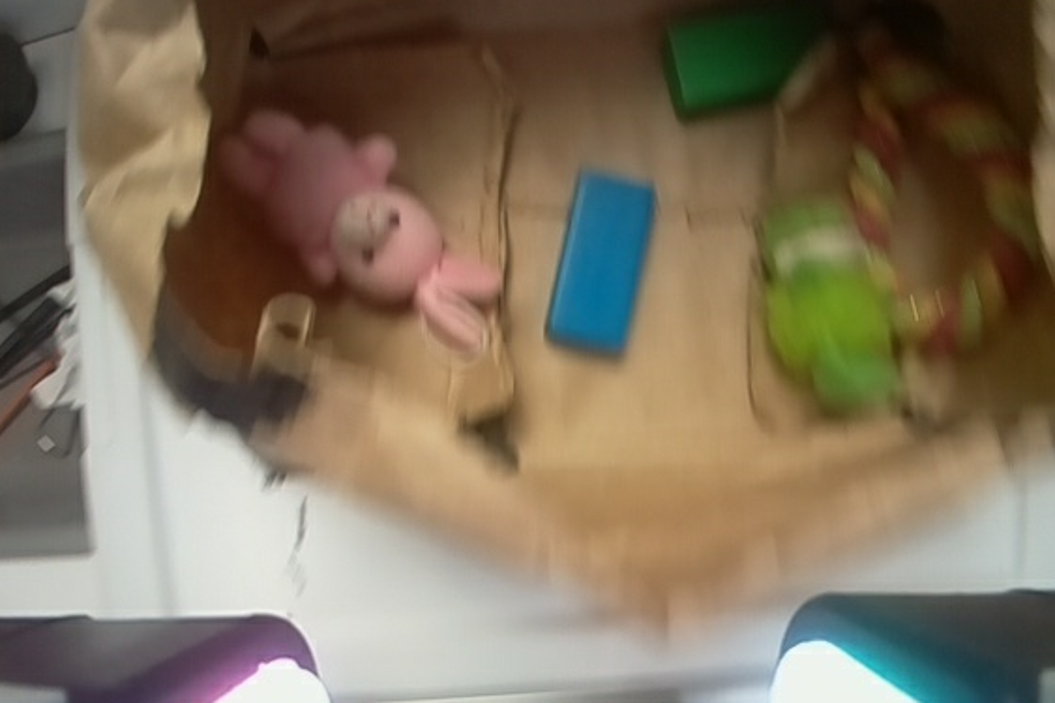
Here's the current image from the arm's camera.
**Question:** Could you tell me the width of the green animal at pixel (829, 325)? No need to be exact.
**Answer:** 4 cm

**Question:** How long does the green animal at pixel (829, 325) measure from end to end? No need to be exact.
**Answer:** 8 cm

